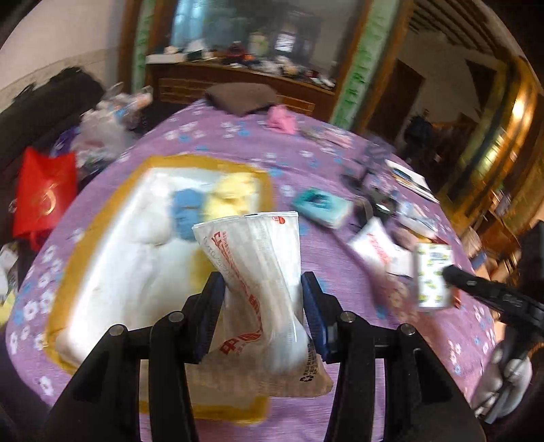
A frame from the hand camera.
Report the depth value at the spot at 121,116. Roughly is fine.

773mm.

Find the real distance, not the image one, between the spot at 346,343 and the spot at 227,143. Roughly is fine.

418mm.

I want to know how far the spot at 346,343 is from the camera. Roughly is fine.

64mm.

